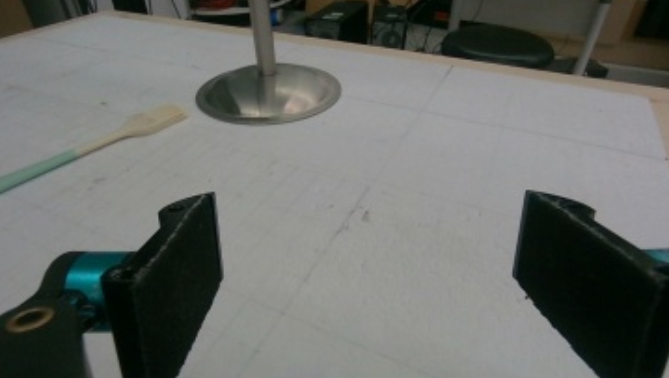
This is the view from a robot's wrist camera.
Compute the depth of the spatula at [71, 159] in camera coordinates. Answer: The spatula at [71, 159] sits about 321 mm away.
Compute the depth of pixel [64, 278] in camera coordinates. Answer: Pixel [64, 278] sits about 72 mm away.
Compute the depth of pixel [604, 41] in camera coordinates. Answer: Pixel [604, 41] sits about 2173 mm away.
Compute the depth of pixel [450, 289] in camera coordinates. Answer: Pixel [450, 289] sits about 218 mm away.
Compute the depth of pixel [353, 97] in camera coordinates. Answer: Pixel [353, 97] sits about 413 mm away.
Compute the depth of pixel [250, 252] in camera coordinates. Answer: Pixel [250, 252] sits about 239 mm away.
